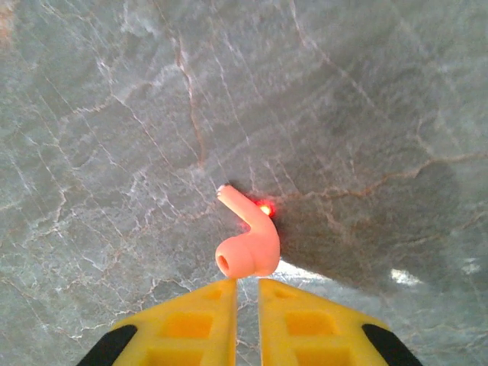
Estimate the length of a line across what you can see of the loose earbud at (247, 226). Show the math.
Actual span ≈ 2.5 cm
Edges: (247, 197), (247, 276)
Span in the image = 276 − 197 = 79 px
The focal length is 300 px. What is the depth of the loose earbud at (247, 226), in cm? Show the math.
Depth = focal length × actual span ÷ span in the image = 300 × 2.5 ÷ 79 = 9.5 cm
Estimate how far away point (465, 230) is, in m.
0.080
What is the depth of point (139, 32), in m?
0.099
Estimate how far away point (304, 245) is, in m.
0.099
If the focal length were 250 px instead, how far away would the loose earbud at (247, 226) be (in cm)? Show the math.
Depth = focal length × actual span ÷ span in the image = 250 × 2.5 ÷ 79 = 7.9 cm
